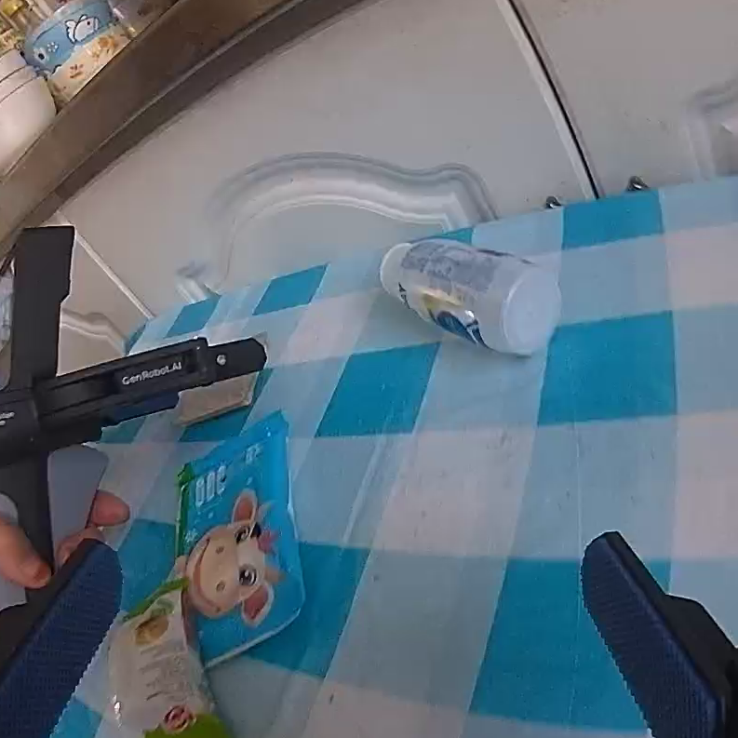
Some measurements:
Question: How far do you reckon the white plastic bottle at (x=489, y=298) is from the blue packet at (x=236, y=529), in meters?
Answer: The estimated distance from the blue packet at (x=236, y=529) to the white plastic bottle at (x=489, y=298) is 0.147 meters.

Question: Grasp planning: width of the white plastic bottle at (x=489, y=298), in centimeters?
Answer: To fit around the white plastic bottle at (x=489, y=298), the fingers should spread 3.8 centimeters.

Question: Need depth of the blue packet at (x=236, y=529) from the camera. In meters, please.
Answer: From the viewpoint of this photo, the blue packet at (x=236, y=529) is 0.243 meters away.

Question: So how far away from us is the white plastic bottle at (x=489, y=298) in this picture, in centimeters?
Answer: The white plastic bottle at (x=489, y=298) sits 22.7 centimeters from the camera.

